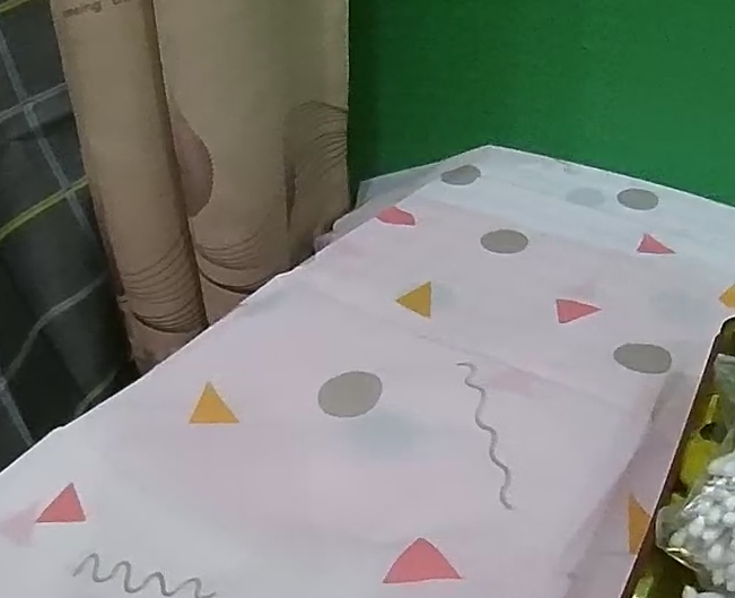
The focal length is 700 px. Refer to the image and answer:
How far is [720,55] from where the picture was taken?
0.449 metres

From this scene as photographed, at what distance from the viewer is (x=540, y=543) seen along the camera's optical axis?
256 mm

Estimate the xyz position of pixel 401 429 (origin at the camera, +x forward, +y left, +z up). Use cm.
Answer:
(31.8, -1.6, -6.0)

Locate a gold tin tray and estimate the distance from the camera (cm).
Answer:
(652, 596), 19.3 cm

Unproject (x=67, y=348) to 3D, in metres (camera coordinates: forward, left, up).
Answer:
(0.722, 0.332, -0.043)

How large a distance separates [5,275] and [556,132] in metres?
0.544

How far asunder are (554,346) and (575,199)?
18.4cm

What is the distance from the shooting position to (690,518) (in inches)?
7.89

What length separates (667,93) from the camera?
1.606ft

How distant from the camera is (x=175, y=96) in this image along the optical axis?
445 millimetres

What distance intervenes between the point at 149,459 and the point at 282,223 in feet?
0.900

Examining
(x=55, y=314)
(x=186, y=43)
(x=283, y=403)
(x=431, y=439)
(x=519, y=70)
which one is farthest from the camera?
(x=55, y=314)

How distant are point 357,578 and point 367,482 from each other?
50 millimetres

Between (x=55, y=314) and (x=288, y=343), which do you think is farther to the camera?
(x=55, y=314)

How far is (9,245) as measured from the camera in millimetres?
662

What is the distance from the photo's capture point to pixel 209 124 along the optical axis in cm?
45.5

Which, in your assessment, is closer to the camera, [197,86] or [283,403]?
[283,403]

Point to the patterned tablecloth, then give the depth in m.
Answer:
[273, 483], 0.298 m

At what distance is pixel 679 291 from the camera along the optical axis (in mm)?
397
